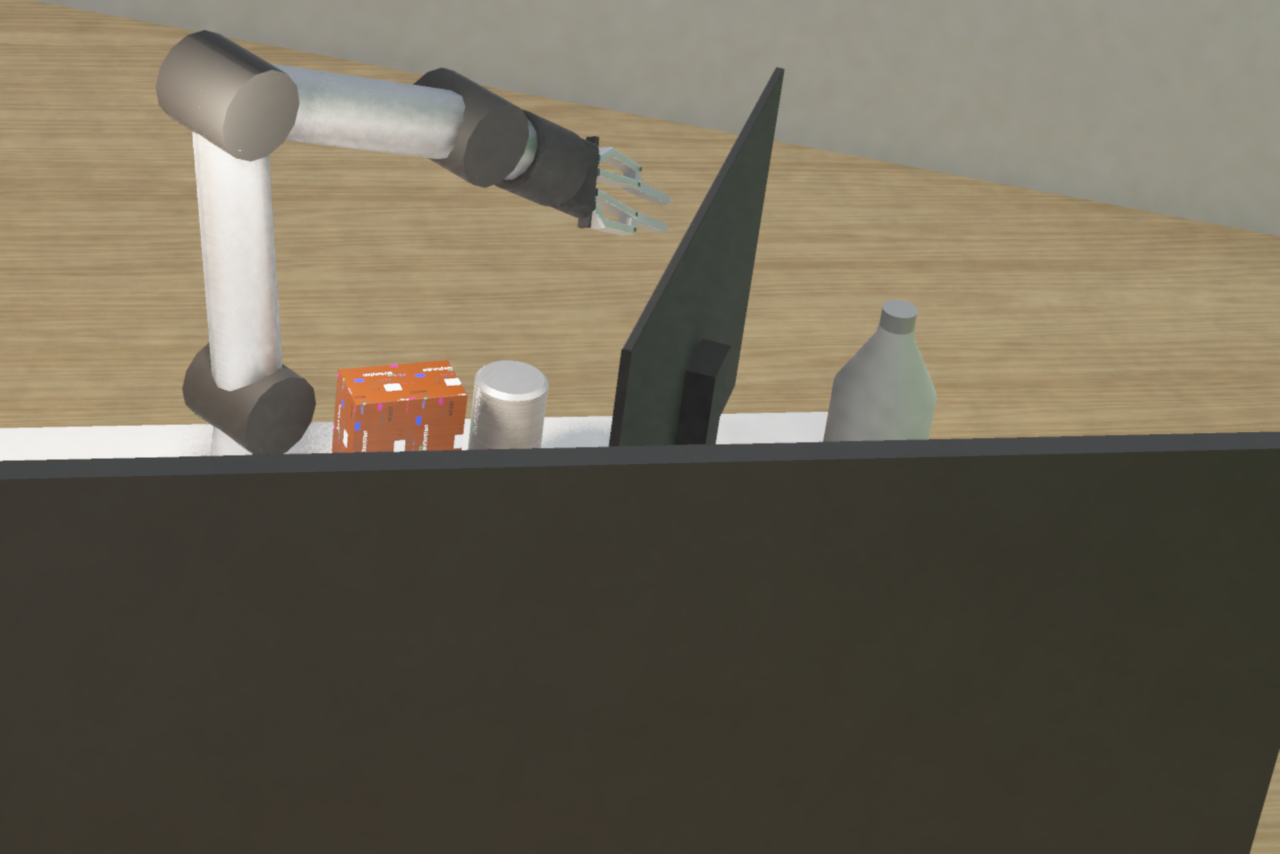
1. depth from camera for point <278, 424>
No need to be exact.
2.6 meters.
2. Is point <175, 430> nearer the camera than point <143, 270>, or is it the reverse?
Point <175, 430>.
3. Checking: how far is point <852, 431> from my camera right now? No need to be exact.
2.6 meters.
